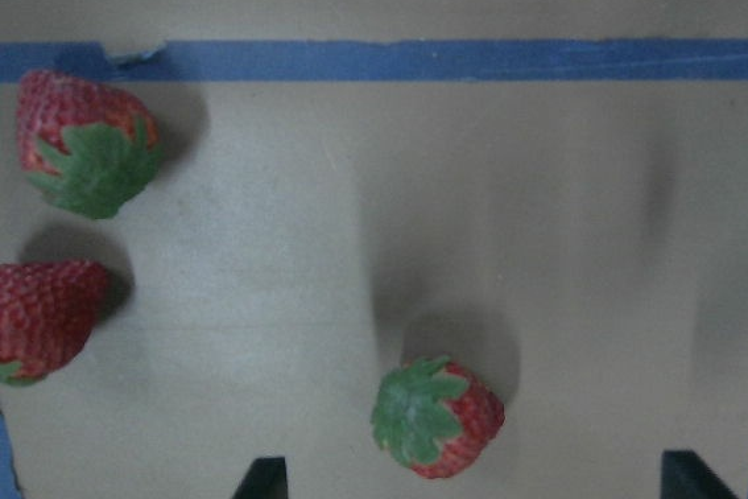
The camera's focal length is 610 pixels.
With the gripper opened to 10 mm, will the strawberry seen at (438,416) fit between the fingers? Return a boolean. false
